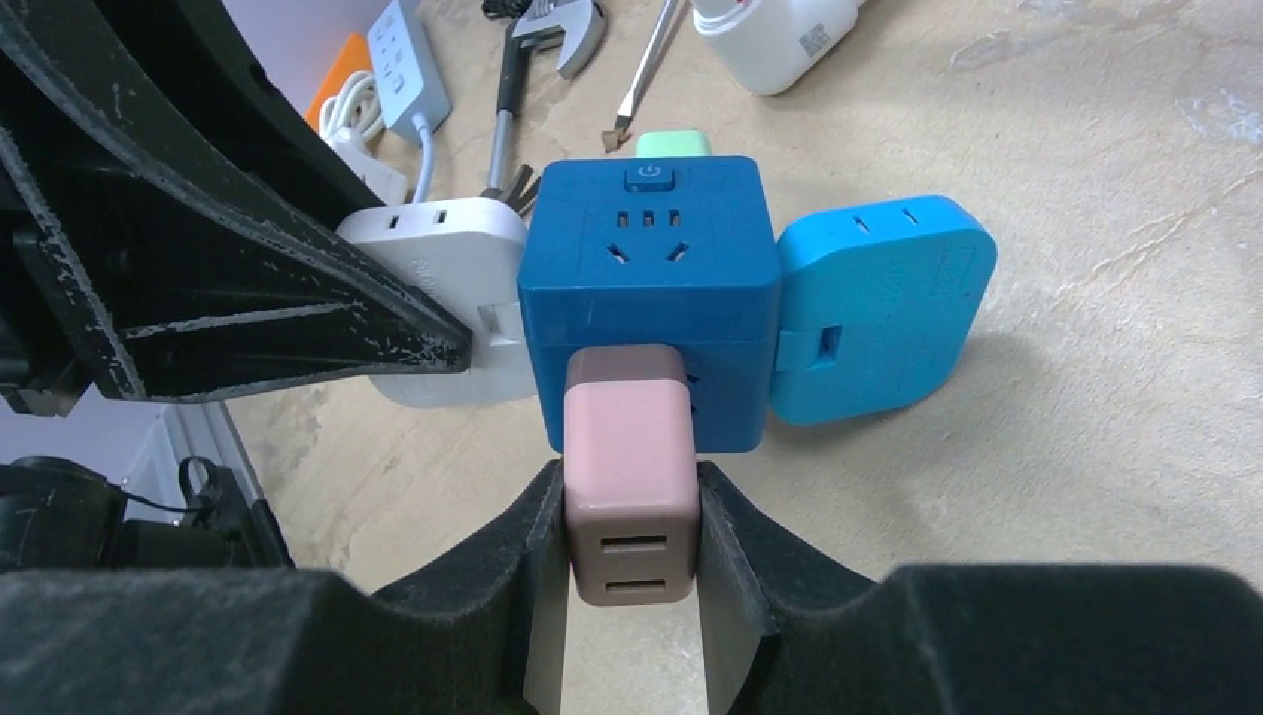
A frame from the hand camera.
Excluding the object nearer the left edge of the view, which one remains, the blue cube socket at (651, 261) or the white plug at (449, 245)?
the blue cube socket
In pixel coordinates where y counts downward from the top row, which of the blue cube socket or the pink plug at (629, 465) has the smaller y value?
the blue cube socket
Which way would a fan aimed from the blue cube socket at the white plug at (449, 245) push the air, left or right as seen by the camera?
left
